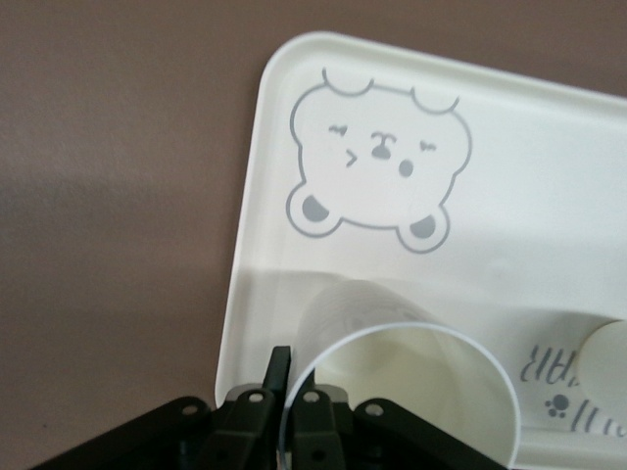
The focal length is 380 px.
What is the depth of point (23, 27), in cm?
18.6
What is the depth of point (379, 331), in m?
0.21
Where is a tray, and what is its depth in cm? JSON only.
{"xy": [458, 185], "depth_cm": 21.6}
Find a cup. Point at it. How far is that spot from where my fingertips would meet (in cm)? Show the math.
Where the fingertips would meet: at (292, 382), depth ≈ 16.4 cm
Cup: at (347, 335), depth ≈ 12.2 cm
Ahead = object depth − fingertip depth = 12.2 − 16.4 = -4.2 cm
Right of the fingertips ≈ 2.0 cm
Down from the fingertips ≈ -3.1 cm
Distance = √(ahead² + right² + down²) = √((-4.2)² + 2.0² + (-3.1)²) = 5.6 cm
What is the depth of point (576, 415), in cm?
23.7
